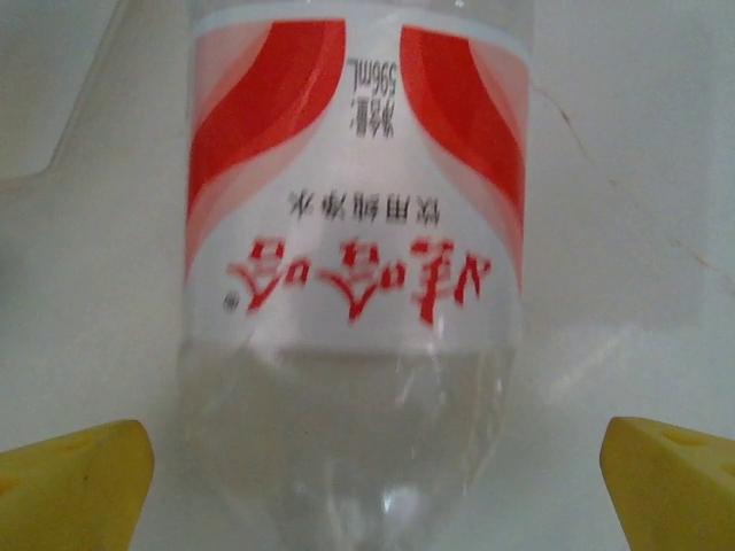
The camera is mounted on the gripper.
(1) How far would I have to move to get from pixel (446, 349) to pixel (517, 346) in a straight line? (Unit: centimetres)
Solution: approx. 6.8 cm
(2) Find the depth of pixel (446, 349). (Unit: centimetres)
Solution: approx. 6.4 cm
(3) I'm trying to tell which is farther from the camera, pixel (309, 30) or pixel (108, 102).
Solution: pixel (108, 102)
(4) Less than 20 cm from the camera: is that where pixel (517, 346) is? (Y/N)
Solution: Y
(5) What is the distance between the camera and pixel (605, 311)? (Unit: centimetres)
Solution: approx. 12.6 cm
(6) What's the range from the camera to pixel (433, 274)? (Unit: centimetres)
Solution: approx. 6.2 cm
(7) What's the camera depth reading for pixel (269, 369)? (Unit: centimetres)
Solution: approx. 6.5 cm
